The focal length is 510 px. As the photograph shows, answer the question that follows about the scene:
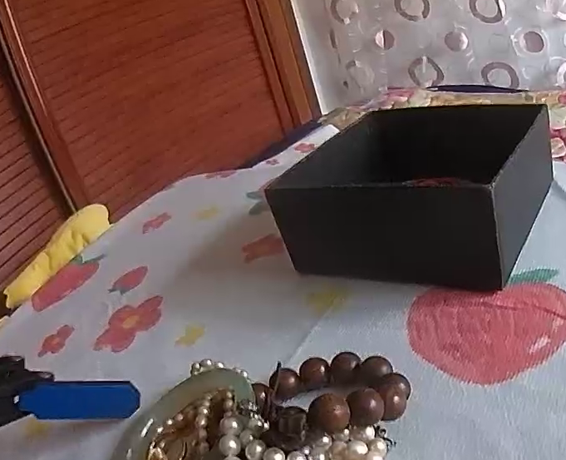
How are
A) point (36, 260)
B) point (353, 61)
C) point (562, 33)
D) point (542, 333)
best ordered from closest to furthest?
1. point (542, 333)
2. point (36, 260)
3. point (562, 33)
4. point (353, 61)

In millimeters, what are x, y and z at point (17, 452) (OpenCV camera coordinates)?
(-166, 117, 255)

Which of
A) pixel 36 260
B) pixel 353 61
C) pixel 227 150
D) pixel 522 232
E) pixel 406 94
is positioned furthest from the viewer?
pixel 353 61

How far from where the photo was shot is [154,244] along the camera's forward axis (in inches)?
17.20

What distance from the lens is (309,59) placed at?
2432 millimetres

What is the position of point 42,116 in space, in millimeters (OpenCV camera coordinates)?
(-470, -239, 906)

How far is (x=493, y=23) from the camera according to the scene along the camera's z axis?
1869mm

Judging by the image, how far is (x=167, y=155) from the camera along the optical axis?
1.166 metres

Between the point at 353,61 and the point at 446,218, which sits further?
the point at 353,61

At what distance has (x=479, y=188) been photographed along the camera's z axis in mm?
205

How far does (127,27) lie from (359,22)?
1.411m

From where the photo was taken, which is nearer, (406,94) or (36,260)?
(36,260)

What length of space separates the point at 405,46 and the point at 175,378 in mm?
2165

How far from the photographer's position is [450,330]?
21.6 cm

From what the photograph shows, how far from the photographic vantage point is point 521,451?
5.85 inches

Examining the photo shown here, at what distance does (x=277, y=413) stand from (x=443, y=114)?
9.32 inches

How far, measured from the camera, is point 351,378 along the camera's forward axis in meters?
0.202

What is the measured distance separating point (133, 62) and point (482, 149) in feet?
3.131

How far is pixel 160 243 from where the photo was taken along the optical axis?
435 mm

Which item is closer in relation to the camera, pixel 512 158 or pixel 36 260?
pixel 512 158

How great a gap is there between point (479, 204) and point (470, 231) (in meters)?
0.016

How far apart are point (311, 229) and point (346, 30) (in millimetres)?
2198

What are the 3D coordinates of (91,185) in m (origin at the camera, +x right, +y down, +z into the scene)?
(-0.396, -0.106, 1.005)
